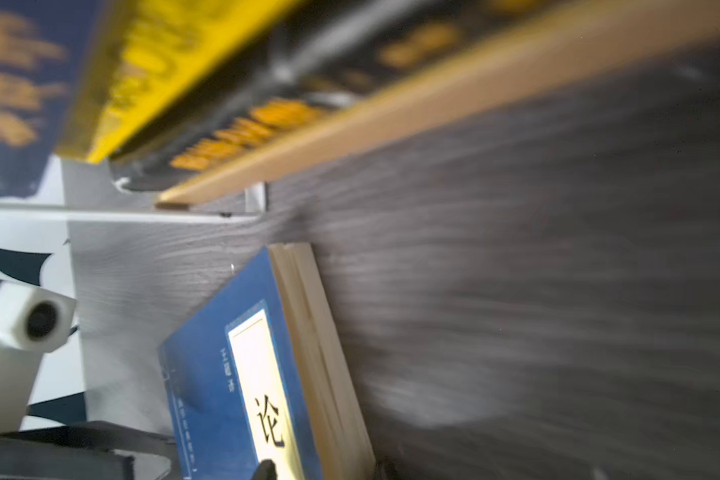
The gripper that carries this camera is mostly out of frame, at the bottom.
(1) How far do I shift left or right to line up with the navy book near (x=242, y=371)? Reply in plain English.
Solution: The sideways correction needed to align the end effector with the navy book near (x=242, y=371) is 31 millimetres left.
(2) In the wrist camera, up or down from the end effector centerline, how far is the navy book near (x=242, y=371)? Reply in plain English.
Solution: In the wrist camera image, the vertical offset of the navy book near (x=242, y=371) from the gripper's pointing line is 9 millimetres up.
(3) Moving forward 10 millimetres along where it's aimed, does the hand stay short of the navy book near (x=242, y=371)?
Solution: Yes
